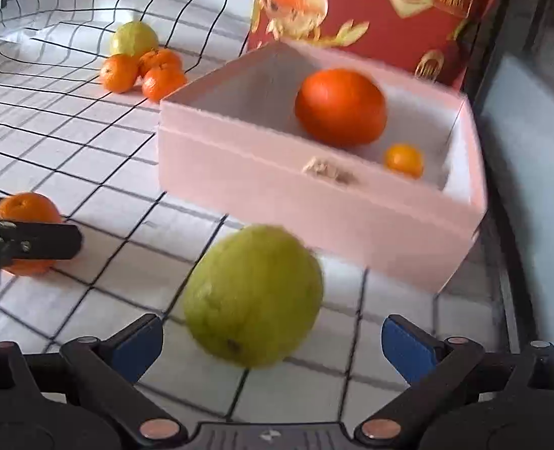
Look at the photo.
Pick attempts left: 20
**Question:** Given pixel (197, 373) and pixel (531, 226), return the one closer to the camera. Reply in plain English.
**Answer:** Pixel (197, 373) sits closer.

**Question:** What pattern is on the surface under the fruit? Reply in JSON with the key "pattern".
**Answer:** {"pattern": "grid of dark lines on white"}

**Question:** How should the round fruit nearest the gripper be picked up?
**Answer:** Close the fingers gently around its sides so that it isn't bruised or knocked away.

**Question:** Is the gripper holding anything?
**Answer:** No, the gripper is open and isn't holding anything.

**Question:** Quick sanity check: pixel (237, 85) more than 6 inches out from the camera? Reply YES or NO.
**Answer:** YES

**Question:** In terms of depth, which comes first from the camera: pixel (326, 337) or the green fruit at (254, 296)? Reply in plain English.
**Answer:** the green fruit at (254, 296)

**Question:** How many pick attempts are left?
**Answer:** 20 pick attempts

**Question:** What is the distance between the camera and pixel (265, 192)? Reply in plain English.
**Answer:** Maybe 8.6 inches.

